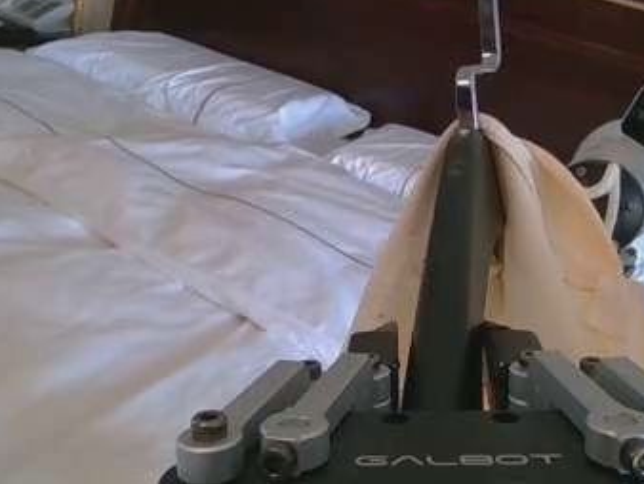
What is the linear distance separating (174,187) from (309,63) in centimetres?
97.9

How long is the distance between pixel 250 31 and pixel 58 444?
1631 millimetres

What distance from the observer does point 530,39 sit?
178.1 centimetres

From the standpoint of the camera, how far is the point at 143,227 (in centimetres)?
114.6

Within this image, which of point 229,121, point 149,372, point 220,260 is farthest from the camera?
point 229,121

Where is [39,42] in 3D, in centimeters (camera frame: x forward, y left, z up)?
(219.4, 81.1, 57.7)

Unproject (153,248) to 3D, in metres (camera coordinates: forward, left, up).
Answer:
(1.115, 0.240, -0.007)

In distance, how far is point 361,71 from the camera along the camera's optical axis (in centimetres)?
202.7

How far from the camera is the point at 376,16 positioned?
6.441 feet

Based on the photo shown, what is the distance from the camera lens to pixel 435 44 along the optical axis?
1903 millimetres

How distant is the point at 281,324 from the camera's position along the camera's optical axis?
99.7cm

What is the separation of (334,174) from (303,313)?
0.49 meters

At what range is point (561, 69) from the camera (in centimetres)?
176.3

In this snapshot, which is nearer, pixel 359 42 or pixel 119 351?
pixel 119 351

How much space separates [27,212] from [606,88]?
1292 mm

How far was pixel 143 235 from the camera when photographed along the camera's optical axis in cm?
113.4

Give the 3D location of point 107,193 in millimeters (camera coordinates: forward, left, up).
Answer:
(1201, 331, 79)

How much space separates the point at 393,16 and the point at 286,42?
343 mm

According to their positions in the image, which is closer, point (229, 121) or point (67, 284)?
point (67, 284)

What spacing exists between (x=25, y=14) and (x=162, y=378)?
1820 mm

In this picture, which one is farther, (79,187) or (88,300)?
(79,187)

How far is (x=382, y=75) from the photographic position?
200.1 centimetres

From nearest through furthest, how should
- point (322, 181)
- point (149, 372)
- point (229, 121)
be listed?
1. point (149, 372)
2. point (322, 181)
3. point (229, 121)
